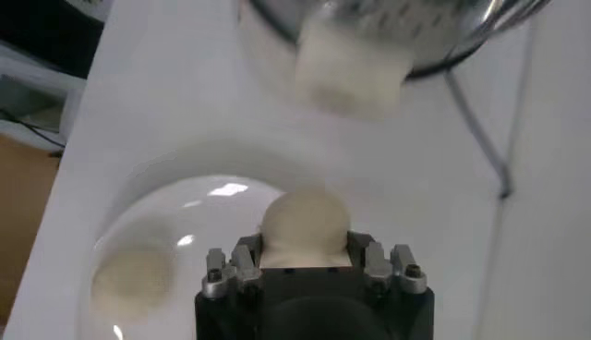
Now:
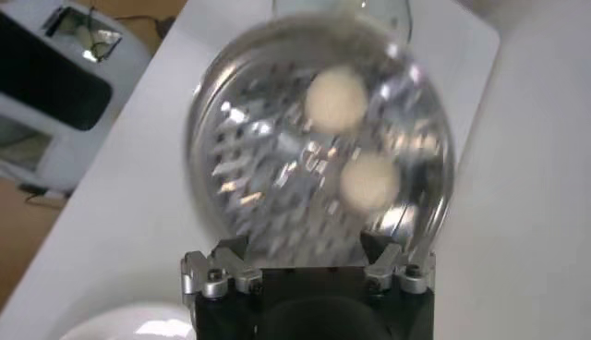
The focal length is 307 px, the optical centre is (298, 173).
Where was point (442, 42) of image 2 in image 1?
out of view
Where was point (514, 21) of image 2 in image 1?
out of view
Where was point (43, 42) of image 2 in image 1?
out of view
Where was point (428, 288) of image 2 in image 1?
on the gripper
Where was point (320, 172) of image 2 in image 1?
out of view
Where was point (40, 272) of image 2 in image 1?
[77, 163]
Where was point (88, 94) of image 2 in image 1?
[91, 39]
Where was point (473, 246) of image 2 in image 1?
[566, 77]
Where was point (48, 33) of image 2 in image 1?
out of view
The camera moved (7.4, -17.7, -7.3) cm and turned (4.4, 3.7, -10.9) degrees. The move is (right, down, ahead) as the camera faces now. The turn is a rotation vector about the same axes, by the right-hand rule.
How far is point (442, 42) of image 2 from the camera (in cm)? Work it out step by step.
In image 1: out of view, so can't triangulate
Depth ≈ 64.4 cm
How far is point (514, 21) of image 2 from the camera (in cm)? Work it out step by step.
In image 1: out of view, so can't triangulate
Depth ≈ 70.8 cm
